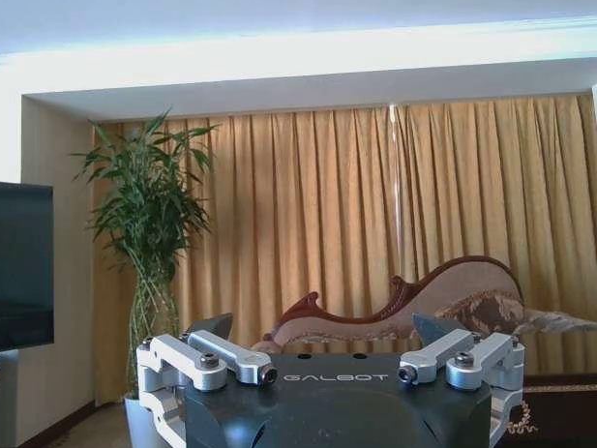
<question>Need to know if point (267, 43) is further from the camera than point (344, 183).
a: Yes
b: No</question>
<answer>b</answer>
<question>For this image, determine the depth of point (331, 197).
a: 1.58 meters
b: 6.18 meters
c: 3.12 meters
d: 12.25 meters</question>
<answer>c</answer>
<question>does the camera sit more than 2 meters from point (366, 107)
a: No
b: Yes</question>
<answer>b</answer>
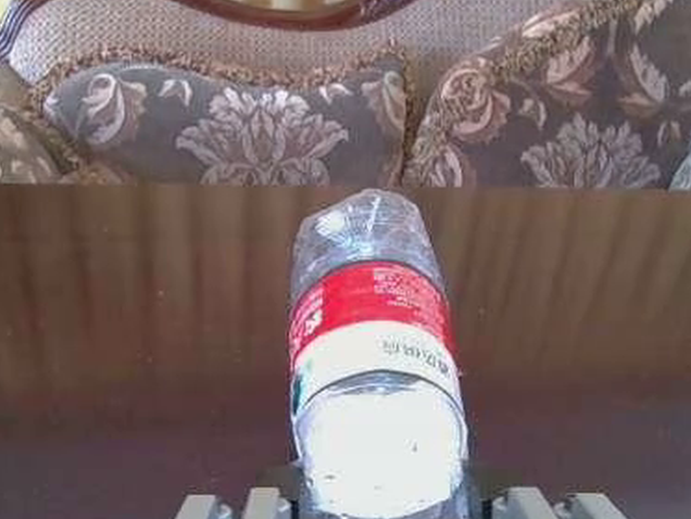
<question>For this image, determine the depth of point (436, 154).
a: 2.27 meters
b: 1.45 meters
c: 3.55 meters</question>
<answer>b</answer>
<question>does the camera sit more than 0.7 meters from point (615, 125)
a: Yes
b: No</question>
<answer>a</answer>
